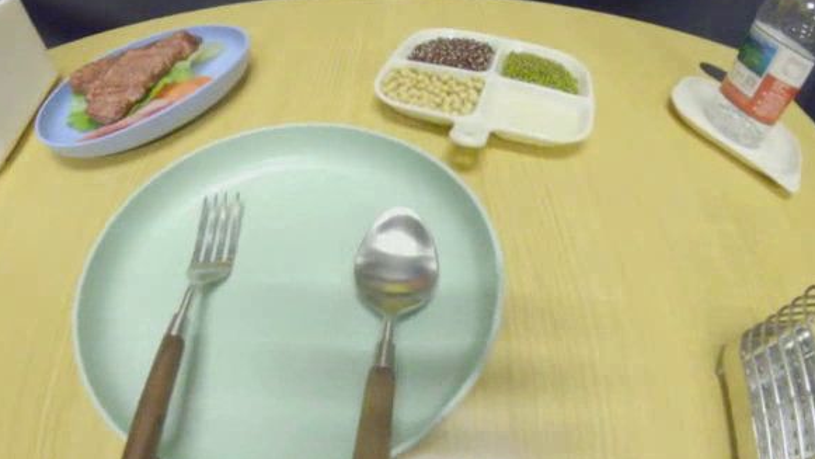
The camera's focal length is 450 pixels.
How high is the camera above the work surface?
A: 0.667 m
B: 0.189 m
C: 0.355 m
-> B: 0.189 m
